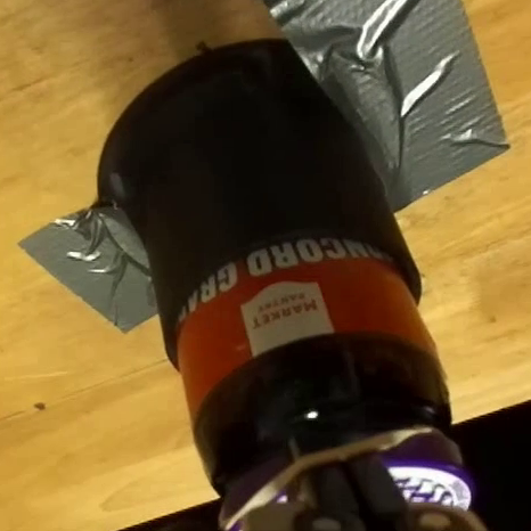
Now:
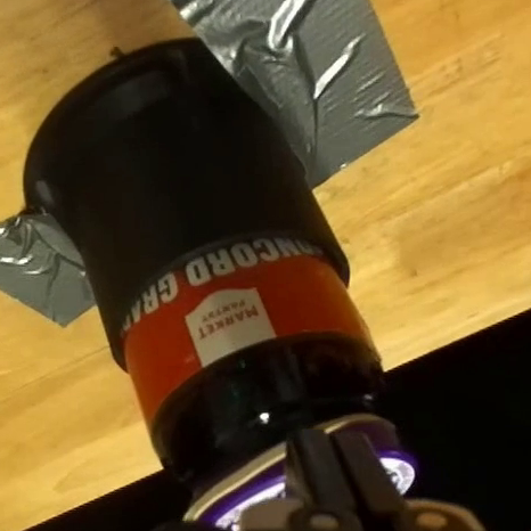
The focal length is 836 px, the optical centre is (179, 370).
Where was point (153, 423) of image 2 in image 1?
[196, 414]
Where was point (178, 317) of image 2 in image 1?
[234, 306]
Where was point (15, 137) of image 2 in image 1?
[94, 125]
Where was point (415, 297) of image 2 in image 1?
[491, 346]
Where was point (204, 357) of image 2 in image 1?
[256, 346]
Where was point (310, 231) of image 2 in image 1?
[383, 240]
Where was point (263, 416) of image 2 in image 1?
[310, 414]
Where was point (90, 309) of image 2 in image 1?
[153, 315]
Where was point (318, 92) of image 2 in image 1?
[405, 110]
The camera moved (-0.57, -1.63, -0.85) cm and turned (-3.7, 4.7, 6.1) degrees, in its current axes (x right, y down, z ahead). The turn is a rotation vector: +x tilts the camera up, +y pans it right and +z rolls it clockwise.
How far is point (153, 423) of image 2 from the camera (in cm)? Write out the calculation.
Same point in image 1: (196, 414)
Lens distortion: small
With the camera's turn undone = (196, 414) rotated by (3.7, -4.7, -6.1) degrees = (129, 362)
Disparity in y = 362 − 423 = -61 px
Pixels from centre = 362 − 370 = -8 px
Depth = (focal length × move down − pixels from centre × move ahead) / disparity = (836 × (-1.63) − (-8) × (-0.85)) / (-61) = (-1362.68 − 6.8) / (-61) = -1369.48 / (-61) = 22.5 cm
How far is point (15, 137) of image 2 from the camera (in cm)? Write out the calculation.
Same point in image 1: (94, 125)
Lens distortion: small
With the camera's turn undone = (94, 125) rotated by (3.7, -4.7, -6.1) degrees = (-8, 76)
Disparity in y = 76 − 137 = -61 px
Pixels from centre = 76 − 370 = -294 px
Depth = (focal length × move down − pixels from centre × move ahead) / disparity = (836 × (-1.63) − (-294) × (-0.85)) / (-61) = (-1362.68 − 249.9) / (-61) = -1612.58 / (-61) = 26.4 cm
